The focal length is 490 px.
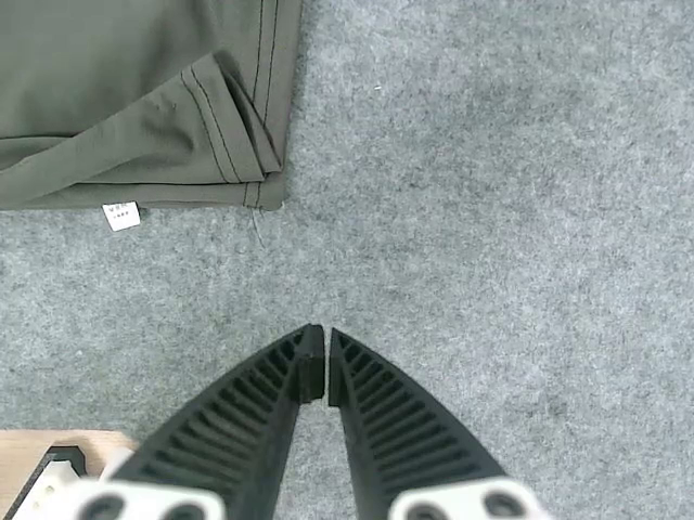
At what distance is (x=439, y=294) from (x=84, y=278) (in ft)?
0.621

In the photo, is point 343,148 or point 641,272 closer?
point 343,148

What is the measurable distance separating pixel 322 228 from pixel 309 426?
0.114m

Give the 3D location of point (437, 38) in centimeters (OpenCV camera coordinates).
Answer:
(4.3, -11.8, 26.1)

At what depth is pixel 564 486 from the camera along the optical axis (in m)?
0.323

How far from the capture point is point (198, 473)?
8.0cm

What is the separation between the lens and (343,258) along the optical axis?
0.271 m

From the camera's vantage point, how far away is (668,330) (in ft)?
1.050

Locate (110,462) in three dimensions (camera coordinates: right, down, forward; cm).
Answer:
(-13.3, 10.9, 26.4)

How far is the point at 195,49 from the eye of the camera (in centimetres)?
24.0

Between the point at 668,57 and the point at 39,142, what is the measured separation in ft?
1.136

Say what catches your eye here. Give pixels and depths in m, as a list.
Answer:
- olive shirt (130,98): 0.238 m

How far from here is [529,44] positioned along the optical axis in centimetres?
27.2

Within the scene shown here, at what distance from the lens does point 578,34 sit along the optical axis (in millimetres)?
277

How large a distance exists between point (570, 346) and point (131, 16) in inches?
11.98

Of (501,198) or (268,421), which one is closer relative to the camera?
(268,421)

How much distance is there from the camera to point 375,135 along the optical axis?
0.264 meters

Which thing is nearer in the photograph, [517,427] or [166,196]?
[166,196]
